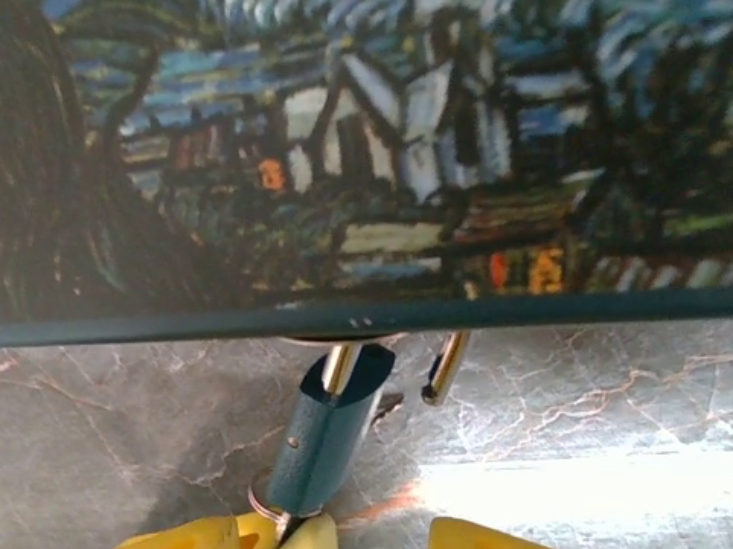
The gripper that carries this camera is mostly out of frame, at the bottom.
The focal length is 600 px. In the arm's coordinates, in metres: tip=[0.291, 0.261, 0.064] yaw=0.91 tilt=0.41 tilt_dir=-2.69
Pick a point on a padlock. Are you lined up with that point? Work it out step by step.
Padlock: pixel (316, 438)
Going straight down, the gripper lands at: (411, 424)
Error right in the picture: about -0.003 m
Error up in the picture: about 0.018 m (measured in the arm's xy plane; from this camera angle, the point appears below the landing spot)
Picture right, in the arm's axes = (cos(yaw), sin(yaw)) = (cos(0.91), sin(0.91)) = (0.614, 0.790)
Picture up, in the arm's axes = (-sin(yaw), cos(yaw)) = (-0.790, 0.614)
Move = error right * picture right + error up * picture up = -0.003 * (0.614, 0.790) + 0.018 * (-0.790, 0.614) = (-0.016, 0.009) m
Target = tip + move = (0.291, 0.261) + (-0.016, 0.009) = (0.275, 0.270) m
Distance to move = sqrt((-0.016)^2 + 0.009^2) = 0.018 m
Lined up (within 0.02 m)? 0.018 < 0.02, so yes
